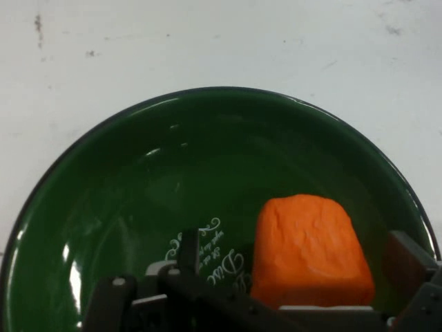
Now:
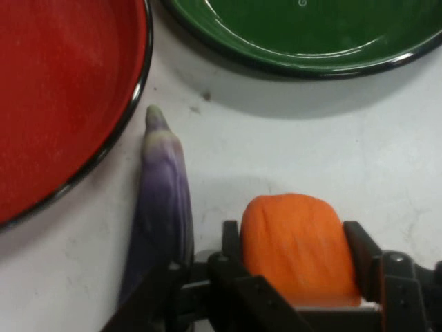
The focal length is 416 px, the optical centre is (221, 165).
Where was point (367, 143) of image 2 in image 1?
out of view
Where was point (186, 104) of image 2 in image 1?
out of view
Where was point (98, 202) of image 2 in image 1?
out of view
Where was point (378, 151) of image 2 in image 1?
out of view
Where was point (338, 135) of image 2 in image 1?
out of view
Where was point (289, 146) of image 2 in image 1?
out of view
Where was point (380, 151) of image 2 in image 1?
out of view
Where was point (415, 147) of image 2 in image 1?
out of view
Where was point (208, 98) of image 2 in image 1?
out of view
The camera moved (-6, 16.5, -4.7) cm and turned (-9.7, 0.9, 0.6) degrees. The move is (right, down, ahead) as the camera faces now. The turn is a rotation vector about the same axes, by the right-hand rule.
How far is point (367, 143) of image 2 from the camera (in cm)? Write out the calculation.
Match in image 1: out of view, so can't triangulate
Estimated depth ~ 23.9 cm
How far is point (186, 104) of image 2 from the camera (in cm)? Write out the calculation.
Match in image 1: out of view, so can't triangulate
Estimated depth ~ 25.0 cm
